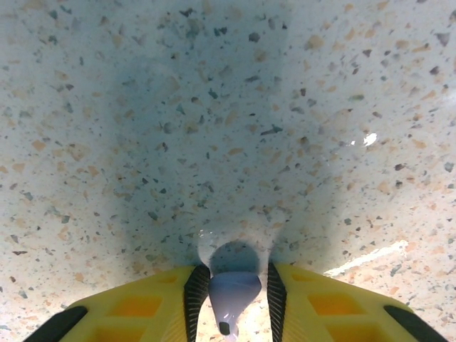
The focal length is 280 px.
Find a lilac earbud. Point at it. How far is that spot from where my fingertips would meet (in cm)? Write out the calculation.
Where the fingertips would meet: at (233, 277), depth ≈ 9.3 cm
Lilac earbud: at (233, 290), depth ≈ 8.3 cm
Ahead = object depth - fingertip depth = 8.3 - 9.3 = -1.0 cm
Right of the fingertips ≈ 0.0 cm
Down from the fingertips ≈ 0.0 cm
Straight-line distance = sqrt(ahead^2 + right^2 + down^2) = sqrt((-1.0)^2 + 0.0^2 + 0.0^2) = 1.0 cm
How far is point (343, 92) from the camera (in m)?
0.069
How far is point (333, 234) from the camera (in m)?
0.086
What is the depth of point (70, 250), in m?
0.087
